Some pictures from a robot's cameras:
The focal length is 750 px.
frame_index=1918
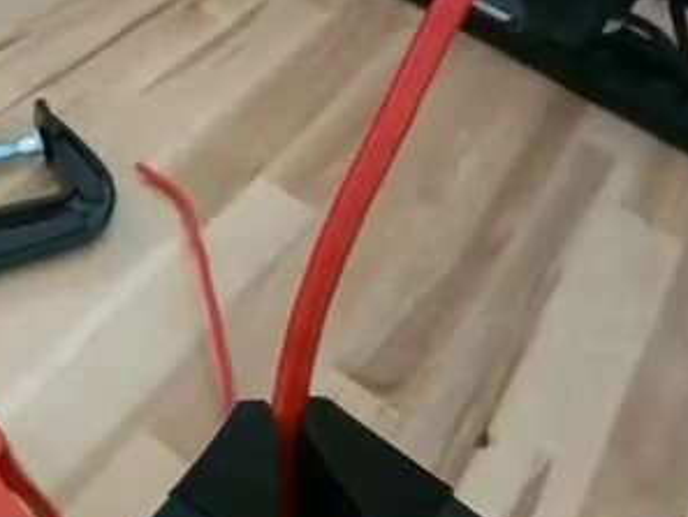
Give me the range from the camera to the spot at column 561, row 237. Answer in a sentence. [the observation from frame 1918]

The depth is 18 in.

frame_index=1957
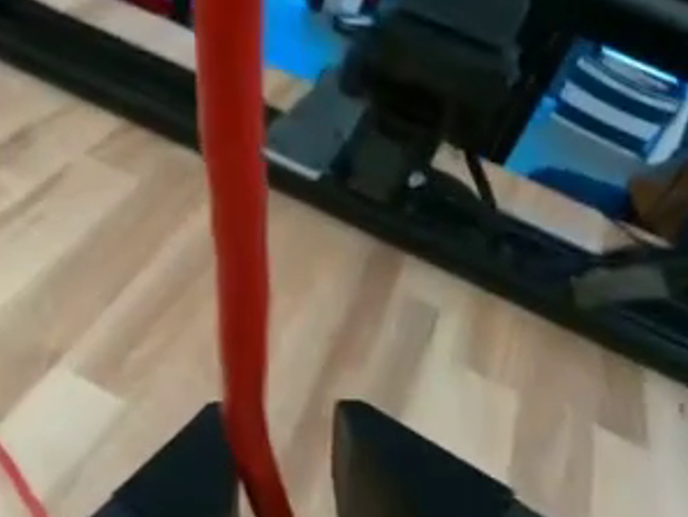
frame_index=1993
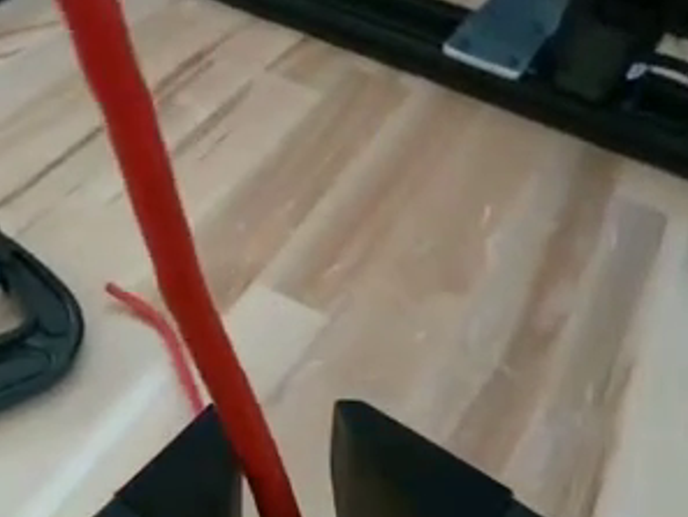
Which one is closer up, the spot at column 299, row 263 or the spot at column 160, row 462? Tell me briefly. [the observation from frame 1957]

Going with the spot at column 160, row 462.

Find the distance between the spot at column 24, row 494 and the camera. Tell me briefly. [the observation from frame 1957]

11 in, roughly.

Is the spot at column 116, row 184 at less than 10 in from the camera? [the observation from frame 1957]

No.

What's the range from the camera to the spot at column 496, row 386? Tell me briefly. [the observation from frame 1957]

Roughly 18 in from the viewpoint.

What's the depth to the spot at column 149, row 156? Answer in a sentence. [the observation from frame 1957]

I'd estimate 20 in.

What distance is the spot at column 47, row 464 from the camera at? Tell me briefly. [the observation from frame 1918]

About 11 in from the camera.

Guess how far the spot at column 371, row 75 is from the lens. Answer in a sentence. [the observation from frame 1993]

The spot at column 371, row 75 sits about 20 in away.

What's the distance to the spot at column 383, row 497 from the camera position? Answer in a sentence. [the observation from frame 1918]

I'd say 3 in.

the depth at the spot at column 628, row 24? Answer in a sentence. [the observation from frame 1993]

It's 18 in away.

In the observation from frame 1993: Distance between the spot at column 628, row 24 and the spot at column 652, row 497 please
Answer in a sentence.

My estimate is 11 in.

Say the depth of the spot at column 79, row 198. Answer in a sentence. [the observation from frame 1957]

It's about 17 in away.

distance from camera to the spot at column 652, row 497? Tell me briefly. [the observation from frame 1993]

Somewhere near 12 in.

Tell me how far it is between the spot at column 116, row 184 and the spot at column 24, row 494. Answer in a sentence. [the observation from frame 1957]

They're about 9 in apart.

